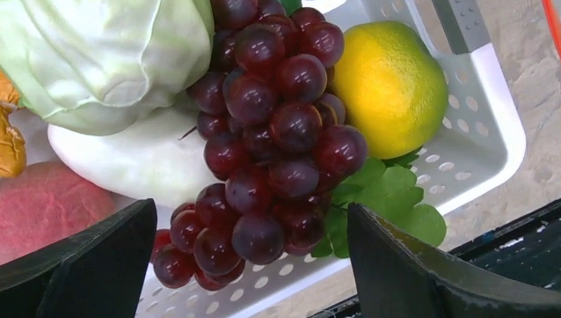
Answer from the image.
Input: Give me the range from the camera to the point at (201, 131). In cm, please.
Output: 19cm.
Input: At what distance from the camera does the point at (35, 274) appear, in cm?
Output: Its depth is about 8cm.
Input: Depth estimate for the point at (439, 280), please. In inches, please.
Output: It's about 3in away.
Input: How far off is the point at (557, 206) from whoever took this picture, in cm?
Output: The camera is 29cm from the point at (557, 206).
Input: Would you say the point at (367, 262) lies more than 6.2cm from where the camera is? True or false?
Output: true
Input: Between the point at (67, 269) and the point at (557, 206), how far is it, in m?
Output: approx 0.33m
